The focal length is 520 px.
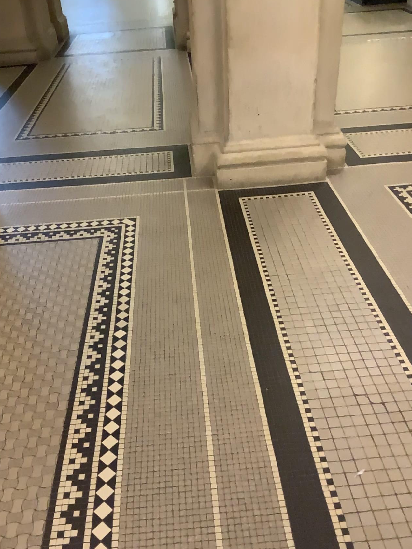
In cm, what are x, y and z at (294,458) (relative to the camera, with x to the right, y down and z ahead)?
(29, 60, 169)

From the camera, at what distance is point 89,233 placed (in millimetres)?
2993

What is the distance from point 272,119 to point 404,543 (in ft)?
8.14

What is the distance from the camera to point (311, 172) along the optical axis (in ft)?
11.1

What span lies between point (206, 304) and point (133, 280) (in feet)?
1.39

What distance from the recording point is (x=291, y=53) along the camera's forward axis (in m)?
3.03

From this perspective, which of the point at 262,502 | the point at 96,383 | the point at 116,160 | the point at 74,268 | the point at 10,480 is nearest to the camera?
the point at 262,502

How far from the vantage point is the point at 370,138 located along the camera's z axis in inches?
155

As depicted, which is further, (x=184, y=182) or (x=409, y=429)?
(x=184, y=182)

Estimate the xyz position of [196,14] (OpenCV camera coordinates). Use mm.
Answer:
(-56, -1557, 3104)

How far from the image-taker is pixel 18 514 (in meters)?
1.57

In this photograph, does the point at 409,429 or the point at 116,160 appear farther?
the point at 116,160

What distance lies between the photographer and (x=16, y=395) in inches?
78.0

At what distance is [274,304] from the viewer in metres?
2.36

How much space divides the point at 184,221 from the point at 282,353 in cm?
123

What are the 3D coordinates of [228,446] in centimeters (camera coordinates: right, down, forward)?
(8, 58, 174)

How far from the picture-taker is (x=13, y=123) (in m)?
4.64

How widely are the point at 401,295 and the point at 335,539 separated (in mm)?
1208

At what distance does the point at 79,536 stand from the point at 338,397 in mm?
987

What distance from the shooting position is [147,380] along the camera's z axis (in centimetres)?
202

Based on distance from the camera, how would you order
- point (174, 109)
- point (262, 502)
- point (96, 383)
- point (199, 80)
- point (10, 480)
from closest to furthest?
point (262, 502) < point (10, 480) < point (96, 383) < point (199, 80) < point (174, 109)

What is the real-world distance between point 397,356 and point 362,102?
328 centimetres

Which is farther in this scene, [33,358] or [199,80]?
[199,80]
